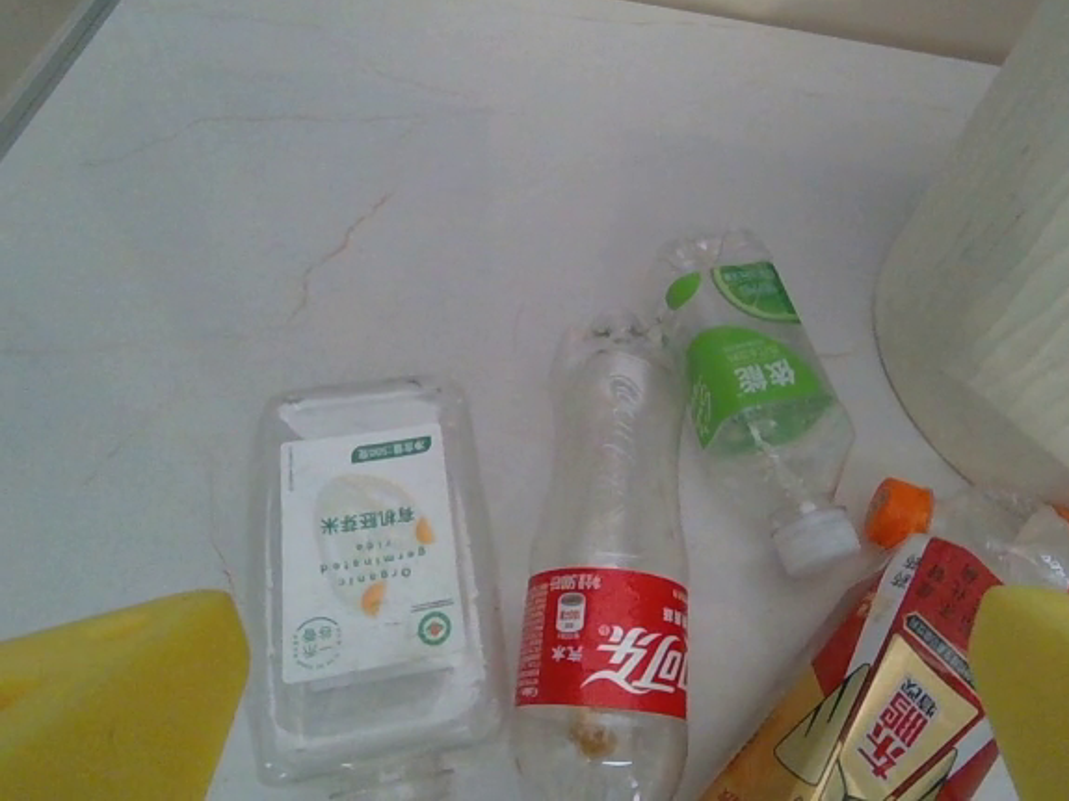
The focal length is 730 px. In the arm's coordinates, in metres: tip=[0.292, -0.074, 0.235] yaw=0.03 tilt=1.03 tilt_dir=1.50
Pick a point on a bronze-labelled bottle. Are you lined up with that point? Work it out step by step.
Bronze-labelled bottle: at (874, 709)
Where the gripper would land if it went straight down: (528, 746)
Gap right in the image ≈ 0.113 m
Gap up in the image ≈ 0.010 m
Image right, in the arm's axes = (cos(yaw), sin(yaw)) = (cos(0.03), sin(0.03)) = (1.000, 0.030)
Image up, in the arm's axes = (-sin(yaw), cos(yaw)) = (-0.030, 1.000)
Move = gap right × image right + gap up × image up = 0.113 × (1.000, 0.030) + 0.010 × (-0.030, 1.000) = (0.113, 0.013) m
Target = tip + move = (0.292, -0.074) + (0.113, 0.013) = (0.405, -0.061) m
Distance to move = √(0.113² + 0.013²) = 0.114 m
Lined up (within 0.02 m)? 0.114 ≥ 0.02, so no
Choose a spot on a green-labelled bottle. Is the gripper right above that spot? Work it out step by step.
Green-labelled bottle: at (753, 393)
Where the gripper would land if it went straight down: (528, 746)
Gap right in the image ≈ 0.089 m
Gap up in the image ≈ 0.131 m
Image right, in the arm's axes = (cos(yaw), sin(yaw)) = (cos(0.03), sin(0.03)) = (1.000, 0.030)
Image up, in the arm's axes = (-sin(yaw), cos(yaw)) = (-0.030, 1.000)
Move = gap right × image right + gap up × image up = 0.089 × (1.000, 0.030) + 0.131 × (-0.030, 1.000) = (0.085, 0.134) m
Target = tip + move = (0.292, -0.074) + (0.085, 0.134) = (0.377, 0.060) m
Distance to move = √(0.085² + 0.134²) = 0.159 m
Lined up (within 0.02 m)? 0.159 ≥ 0.02, so no
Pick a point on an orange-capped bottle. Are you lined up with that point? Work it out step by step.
Orange-capped bottle: at (1060, 562)
Where the gripper would land if it went straight down: (528, 746)
Gap right in the image ≈ 0.207 m
Gap up in the image ≈ 0.064 m
Image right, in the arm's axes = (cos(yaw), sin(yaw)) = (cos(0.03), sin(0.03)) = (1.000, 0.030)
Image up, in the arm's axes = (-sin(yaw), cos(yaw)) = (-0.030, 1.000)
Move = gap right × image right + gap up × image up = 0.207 × (1.000, 0.030) + 0.064 × (-0.030, 1.000) = (0.205, 0.070) m
Target = tip + move = (0.292, -0.074) + (0.205, 0.070) = (0.497, -0.004) m
Distance to move = √(0.205² + 0.070²) = 0.217 m
Lined up (within 0.02 m)? 0.217 ≥ 0.02, so no
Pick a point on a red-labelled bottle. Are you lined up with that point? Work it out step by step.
Red-labelled bottle: at (605, 634)
Where the gripper would land if it went straight down: (528, 746)
Gap right in the image ≈ 0.024 m
Gap up in the image ≈ 0.032 m
Image right, in the arm's axes = (cos(yaw), sin(yaw)) = (cos(0.03), sin(0.03)) = (1.000, 0.030)
Image up, in the arm's axes = (-sin(yaw), cos(yaw)) = (-0.030, 1.000)
Move = gap right × image right + gap up × image up = 0.024 × (1.000, 0.030) + 0.032 × (-0.030, 1.000) = (0.023, 0.033) m
Target = tip + move = (0.292, -0.074) + (0.023, 0.033) = (0.315, -0.041) m
Distance to move = √(0.023² + 0.033²) = 0.040 m
Lined up (within 0.02 m)? 0.040 ≥ 0.02, so no
